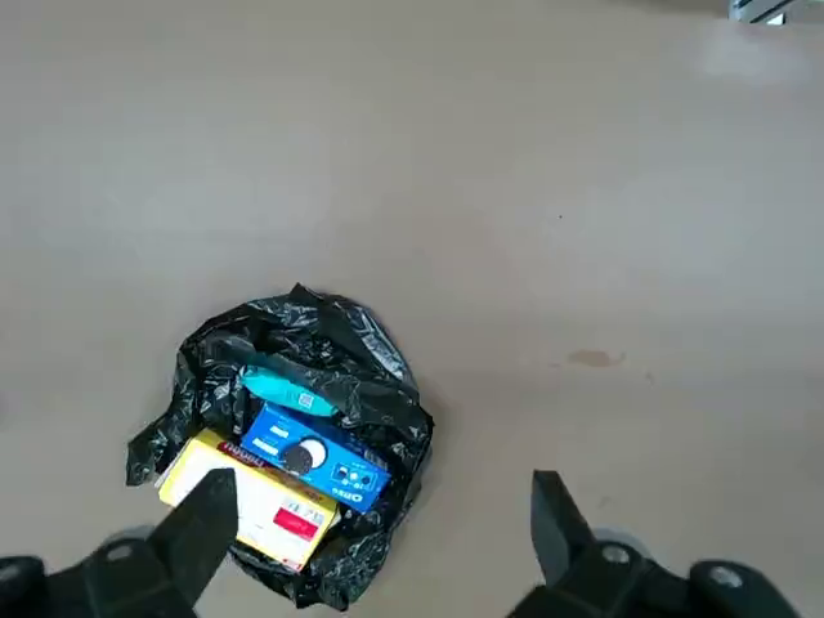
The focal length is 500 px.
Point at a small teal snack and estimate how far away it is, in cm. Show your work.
Pixel: (264, 383)
Edges: (244, 373), (330, 417)
Apparent span = sqrt((330 - 244)**2 + (417 - 373)**2) = 97 px
True span ~ 11.4 cm
Distance = focal length * true span / apparent span = 500 * 11.4 / 97 = 58.8 cm
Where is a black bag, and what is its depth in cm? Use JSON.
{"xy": [325, 341], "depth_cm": 55.4}
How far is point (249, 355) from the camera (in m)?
0.551
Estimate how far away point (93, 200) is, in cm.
59.6
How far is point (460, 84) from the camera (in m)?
0.616
